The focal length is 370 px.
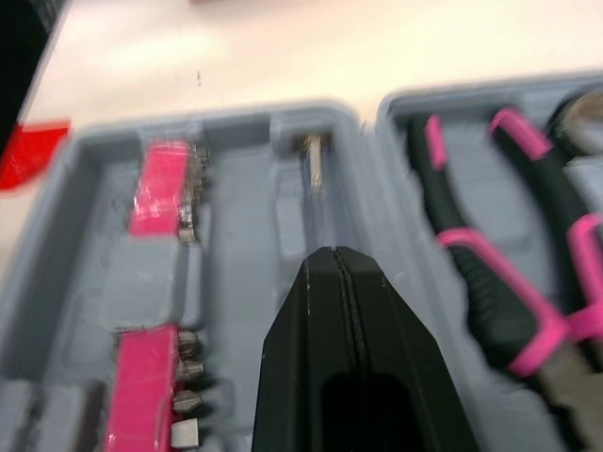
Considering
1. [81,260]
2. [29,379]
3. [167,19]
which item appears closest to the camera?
[29,379]

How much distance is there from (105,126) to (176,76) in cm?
6.7

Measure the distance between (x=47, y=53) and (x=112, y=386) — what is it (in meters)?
0.237

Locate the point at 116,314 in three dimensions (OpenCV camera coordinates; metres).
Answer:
(-0.053, 0.025, 0.105)

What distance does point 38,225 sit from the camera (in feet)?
0.414

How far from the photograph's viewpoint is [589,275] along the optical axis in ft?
0.322

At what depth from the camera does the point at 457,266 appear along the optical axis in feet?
0.351

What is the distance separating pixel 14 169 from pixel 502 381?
21.7 cm

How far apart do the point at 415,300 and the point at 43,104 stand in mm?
221

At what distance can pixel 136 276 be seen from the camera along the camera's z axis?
4.44 inches

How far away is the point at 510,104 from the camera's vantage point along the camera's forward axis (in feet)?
0.478

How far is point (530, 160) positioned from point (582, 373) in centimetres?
7.4

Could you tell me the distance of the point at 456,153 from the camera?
0.141 metres

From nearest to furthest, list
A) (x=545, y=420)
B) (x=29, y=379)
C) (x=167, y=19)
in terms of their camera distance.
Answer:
1. (x=545, y=420)
2. (x=29, y=379)
3. (x=167, y=19)

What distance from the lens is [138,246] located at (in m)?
0.119

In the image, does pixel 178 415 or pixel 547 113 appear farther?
pixel 547 113

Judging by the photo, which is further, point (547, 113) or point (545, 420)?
point (547, 113)

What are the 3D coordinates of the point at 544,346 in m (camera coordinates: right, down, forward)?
(0.062, 0.029, 0.089)

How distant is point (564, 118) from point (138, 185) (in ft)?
0.550

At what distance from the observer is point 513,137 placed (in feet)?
0.445

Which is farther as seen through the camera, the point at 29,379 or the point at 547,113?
the point at 547,113

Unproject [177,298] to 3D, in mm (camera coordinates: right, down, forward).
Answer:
(-37, 21, 110)

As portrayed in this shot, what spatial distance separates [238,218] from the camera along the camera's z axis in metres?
0.131
